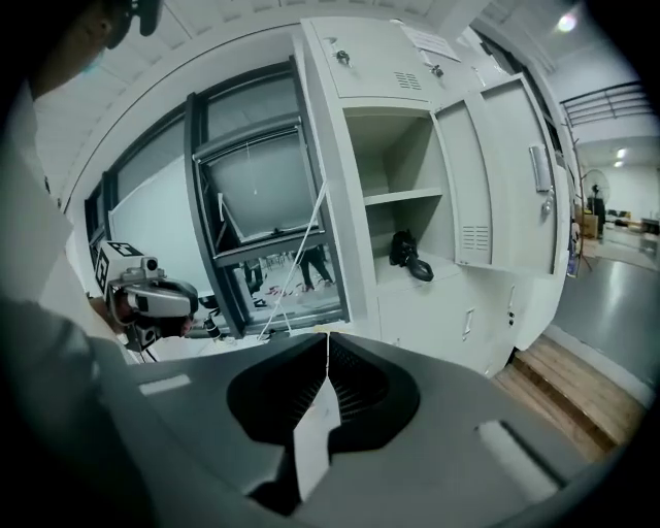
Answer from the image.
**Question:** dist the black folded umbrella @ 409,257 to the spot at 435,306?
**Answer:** That's roughly 16.7 cm.

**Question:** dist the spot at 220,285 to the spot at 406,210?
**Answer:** That's roughly 126.9 cm.

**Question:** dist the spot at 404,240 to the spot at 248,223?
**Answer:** That's roughly 124.3 cm.

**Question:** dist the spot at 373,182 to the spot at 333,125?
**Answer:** That's roughly 45.8 cm.

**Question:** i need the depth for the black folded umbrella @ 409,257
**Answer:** The depth is 38.6 cm.

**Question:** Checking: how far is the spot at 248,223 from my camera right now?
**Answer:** The camera is 122.8 cm from the spot at 248,223.

